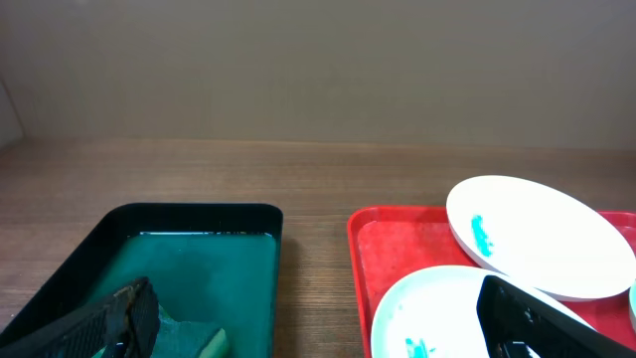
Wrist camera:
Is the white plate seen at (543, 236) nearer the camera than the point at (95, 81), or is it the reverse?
The white plate seen at (543, 236)

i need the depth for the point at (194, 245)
Around 35.0 centimeters

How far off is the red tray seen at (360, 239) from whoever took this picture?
Around 37.0 centimeters

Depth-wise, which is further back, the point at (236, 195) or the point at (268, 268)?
The point at (236, 195)

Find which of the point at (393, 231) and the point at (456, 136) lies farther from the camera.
The point at (456, 136)

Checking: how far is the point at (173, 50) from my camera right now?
Around 52.6 centimeters

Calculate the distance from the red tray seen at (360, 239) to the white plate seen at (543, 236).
Around 21.6 centimeters

